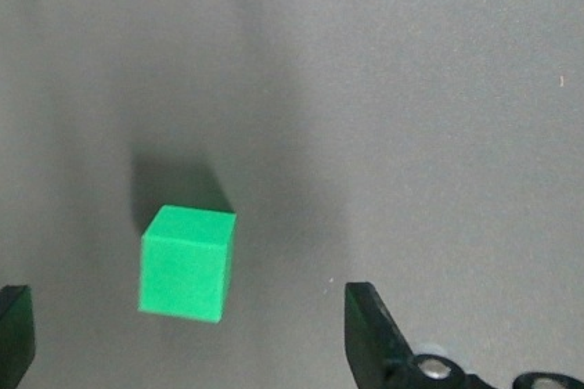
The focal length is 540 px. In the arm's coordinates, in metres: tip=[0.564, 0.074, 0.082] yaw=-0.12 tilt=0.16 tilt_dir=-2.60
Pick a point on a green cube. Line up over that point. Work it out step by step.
Green cube: at (187, 241)
Going straight down, the gripper lands at: (216, 242)
Error right in the picture: about -0.012 m
Error up in the picture: about 0.002 m
Picture right, in the arm's axes = (cos(yaw), sin(yaw)) = (cos(-0.12), sin(-0.12)) = (0.993, -0.120)
Picture up, in the arm's axes = (-sin(yaw), cos(yaw)) = (0.120, 0.993)
Move = error right * picture right + error up * picture up = -0.012 * (0.993, -0.120) + 0.002 * (0.120, 0.993) = (-0.012, 0.003) m
Target = tip + move = (0.564, 0.074) + (-0.012, 0.003) = (0.552, 0.077) m
Length of the move = sqrt((-0.012)^2 + 0.003^2) = 0.012 m
Lined up already (within 0.02 m)? 0.012 < 0.02, so yes
